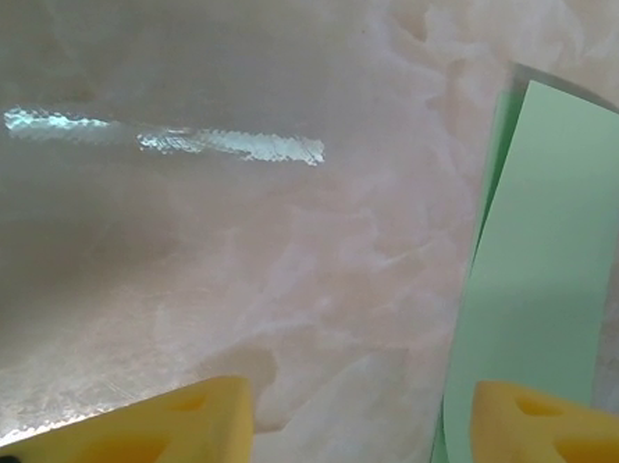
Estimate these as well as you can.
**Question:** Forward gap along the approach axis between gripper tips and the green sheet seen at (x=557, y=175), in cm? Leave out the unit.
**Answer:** 11.8

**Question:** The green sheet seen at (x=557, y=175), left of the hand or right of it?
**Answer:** right

